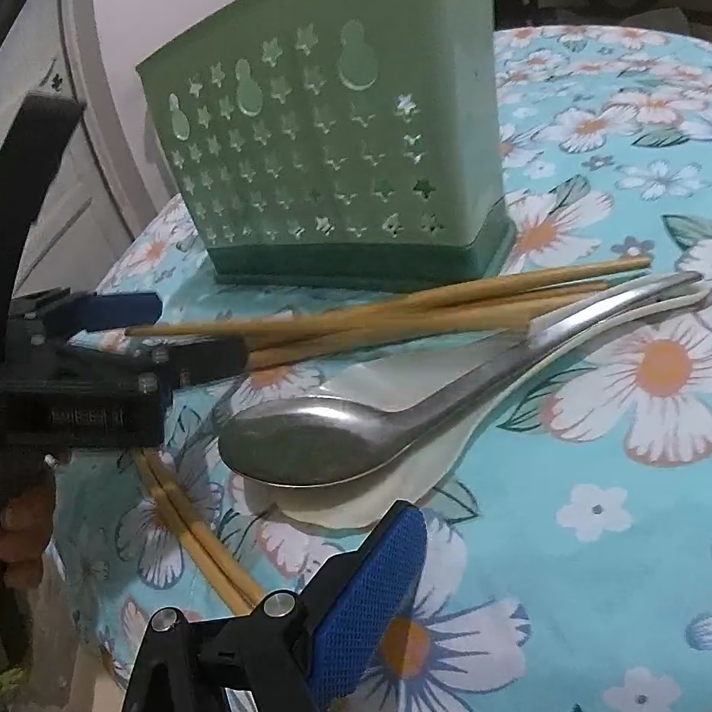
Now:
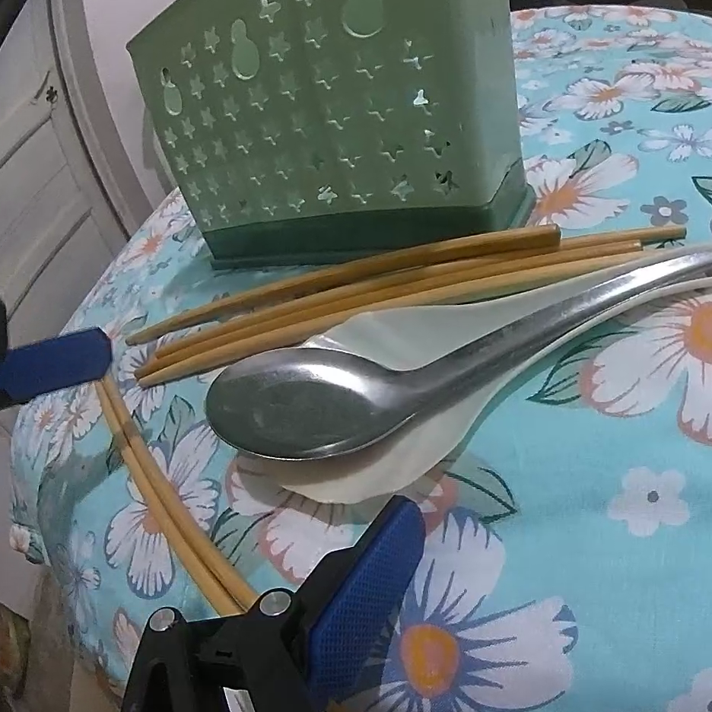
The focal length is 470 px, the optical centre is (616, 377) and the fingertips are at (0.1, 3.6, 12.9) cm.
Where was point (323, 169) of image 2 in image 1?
[321, 202]
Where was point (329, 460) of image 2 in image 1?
[328, 488]
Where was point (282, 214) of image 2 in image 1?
[283, 239]
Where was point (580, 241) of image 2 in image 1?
[554, 276]
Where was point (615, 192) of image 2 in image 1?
[590, 231]
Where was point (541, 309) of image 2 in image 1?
[513, 346]
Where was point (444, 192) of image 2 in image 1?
[430, 232]
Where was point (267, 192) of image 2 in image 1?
[268, 218]
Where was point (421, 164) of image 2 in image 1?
[410, 206]
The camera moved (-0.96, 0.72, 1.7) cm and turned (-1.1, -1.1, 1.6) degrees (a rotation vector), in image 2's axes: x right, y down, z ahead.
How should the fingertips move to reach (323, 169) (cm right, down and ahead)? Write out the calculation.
In image 1: (321, 202)
Lens distortion: too large to triangulate
Depth ~ 13.7 cm
Right of the camera ~ -10.9 cm
Down from the camera ~ -7.8 cm
From the fingertips = (right, down, depth) - fingertips = (-10.9, -7.8, 13.7) - (0.1, 3.6, 12.9) = (-11.0, -11.4, 0.8) cm
If I closed now, would that point be between the fingertips? no
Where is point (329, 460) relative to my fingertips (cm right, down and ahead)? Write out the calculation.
In image 1: (328, 488)
Lens distortion: too large to triangulate
Depth ~ 10.7 cm
Right of the camera ~ -7.7 cm
Down from the camera ~ 2.2 cm
From the fingertips = (right, down, depth) - fingertips = (-7.7, 2.2, 10.7) - (0.1, 3.6, 12.9) = (-7.8, -1.4, -2.2) cm
If I closed now, would that point be between the fingertips? no
